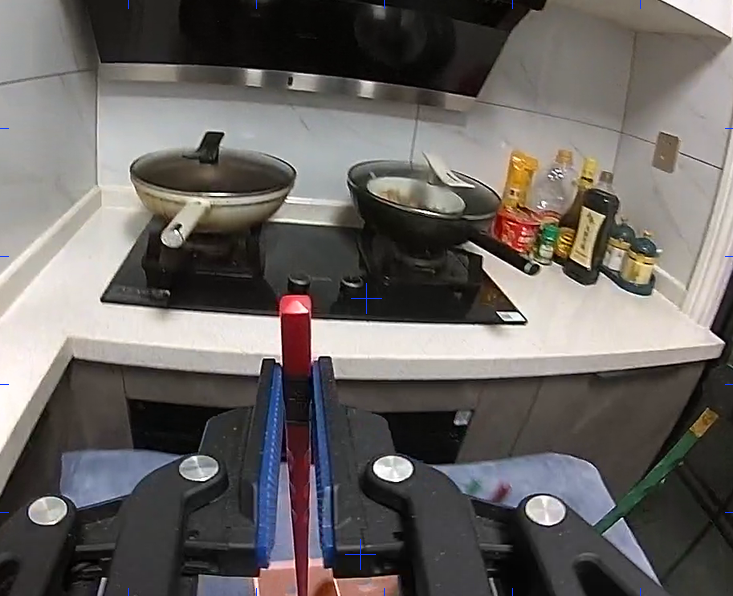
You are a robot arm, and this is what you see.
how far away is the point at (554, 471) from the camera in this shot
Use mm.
637 millimetres

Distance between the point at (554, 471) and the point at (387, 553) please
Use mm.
659 millimetres

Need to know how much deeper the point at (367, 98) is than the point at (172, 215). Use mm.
328 millimetres

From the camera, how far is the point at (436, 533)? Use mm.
68 millimetres

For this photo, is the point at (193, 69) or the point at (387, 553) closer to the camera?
The point at (387, 553)

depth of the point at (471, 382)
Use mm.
819 millimetres

